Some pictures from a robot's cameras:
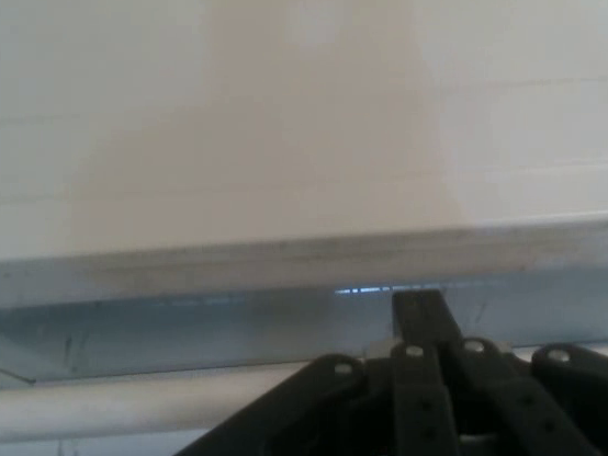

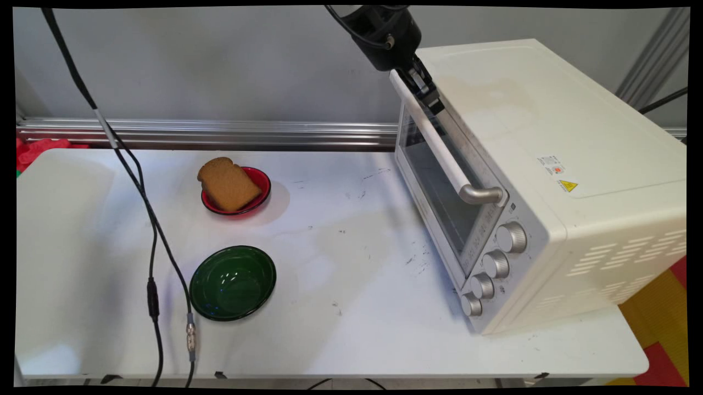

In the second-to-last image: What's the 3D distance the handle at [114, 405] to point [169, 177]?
About 7.9 cm.
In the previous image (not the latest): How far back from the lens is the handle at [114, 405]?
I'd say 21.6 cm.
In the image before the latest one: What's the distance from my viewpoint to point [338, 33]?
25.9 cm from the camera.
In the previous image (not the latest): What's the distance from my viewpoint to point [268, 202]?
Estimated at 23.3 cm.
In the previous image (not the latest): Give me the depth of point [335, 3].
26.4 cm.
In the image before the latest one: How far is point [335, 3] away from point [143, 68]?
They're about 8.0 cm apart.
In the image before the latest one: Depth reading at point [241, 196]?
23.3 cm or so.
